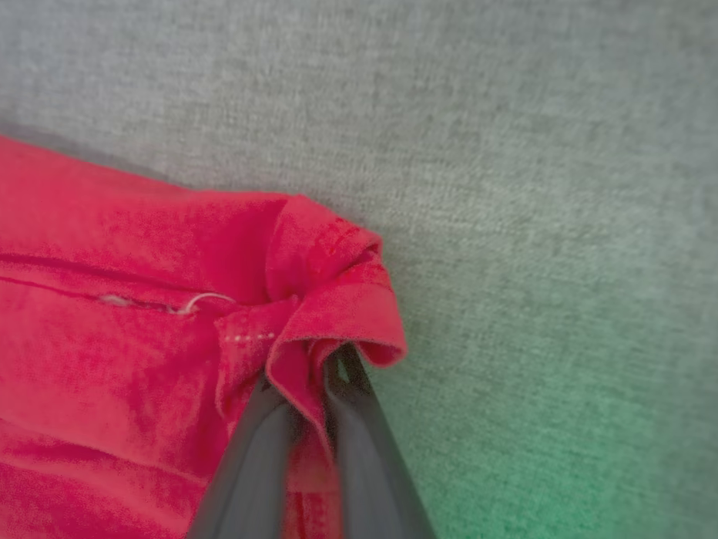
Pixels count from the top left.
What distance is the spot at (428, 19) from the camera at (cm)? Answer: 8.0
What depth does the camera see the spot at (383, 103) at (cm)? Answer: 8.2
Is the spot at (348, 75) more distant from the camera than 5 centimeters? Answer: Yes.
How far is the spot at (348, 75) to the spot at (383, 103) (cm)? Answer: 1.0
